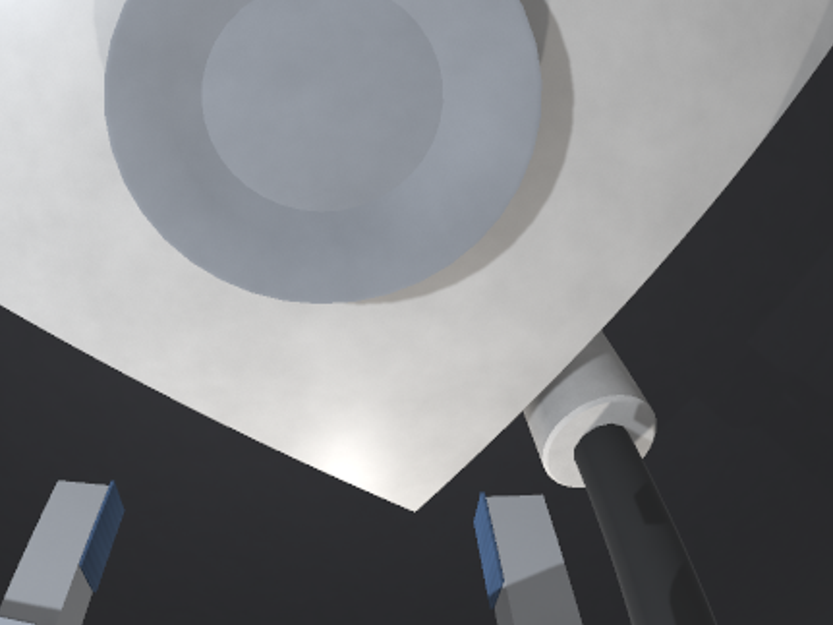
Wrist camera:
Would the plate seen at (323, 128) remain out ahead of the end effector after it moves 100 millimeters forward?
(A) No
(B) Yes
B
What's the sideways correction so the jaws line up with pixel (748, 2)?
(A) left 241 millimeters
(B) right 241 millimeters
B
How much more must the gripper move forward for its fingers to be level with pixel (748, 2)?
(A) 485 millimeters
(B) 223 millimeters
B
